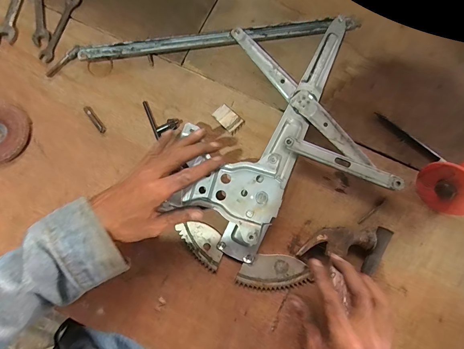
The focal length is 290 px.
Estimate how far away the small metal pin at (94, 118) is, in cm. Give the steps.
Endpoints: (85, 106), (104, 132)
Physical span ~ 4.9 cm
Apparent span = sqrt((104 - 85)**2 + (132 - 106)**2) = 32 px
Distance = focal length * physical span / apparent span = 290 * 4.9 / 32 = 44.4 cm
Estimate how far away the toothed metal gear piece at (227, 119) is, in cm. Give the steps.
Endpoints: (217, 108), (238, 129)
Physical span ~ 4.5 cm
Apparent span = sqrt((238 - 217)**2 + (129 - 108)**2) = 30 px
Distance = focal length * physical span / apparent span = 290 * 4.5 / 30 = 43.5 cm
